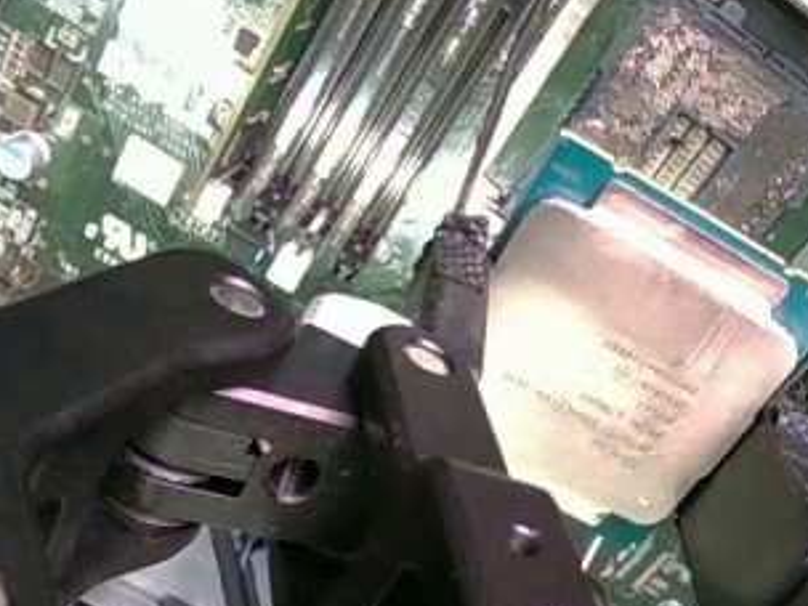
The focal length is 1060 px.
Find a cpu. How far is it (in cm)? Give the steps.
Location: (665, 325)
Edge pixels: (489, 268), (742, 426)
Size in pixels = sqrt((742 - 489)**2 + (426 - 268)**2) = 298 px
True size ~ 4.2 cm
Depth = focal length * true size / size in pixels = 1060 * 4.2 / 298 = 14.9 cm
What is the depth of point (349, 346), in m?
0.116
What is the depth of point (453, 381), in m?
0.109
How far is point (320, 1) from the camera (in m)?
0.210
